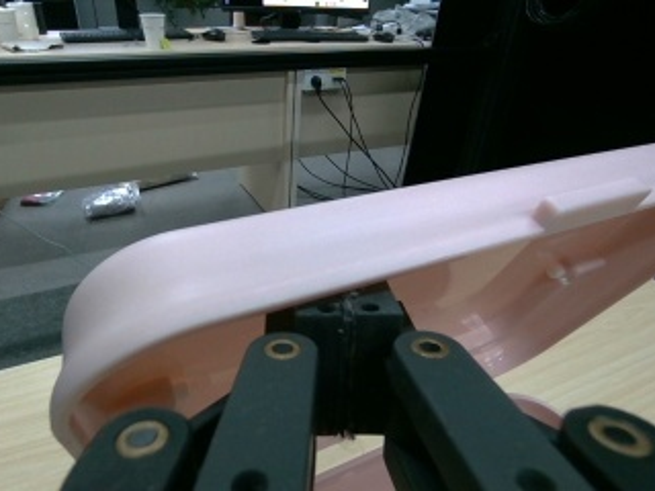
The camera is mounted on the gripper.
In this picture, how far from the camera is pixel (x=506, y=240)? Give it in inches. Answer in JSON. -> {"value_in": 4.1}
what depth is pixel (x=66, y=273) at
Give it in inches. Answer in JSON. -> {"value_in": 57.1}
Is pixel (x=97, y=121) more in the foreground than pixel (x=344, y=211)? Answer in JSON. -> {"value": false}
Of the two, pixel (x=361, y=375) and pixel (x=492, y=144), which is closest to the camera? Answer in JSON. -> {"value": "pixel (x=361, y=375)"}
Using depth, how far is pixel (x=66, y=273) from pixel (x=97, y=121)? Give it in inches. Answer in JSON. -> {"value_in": 21.7}
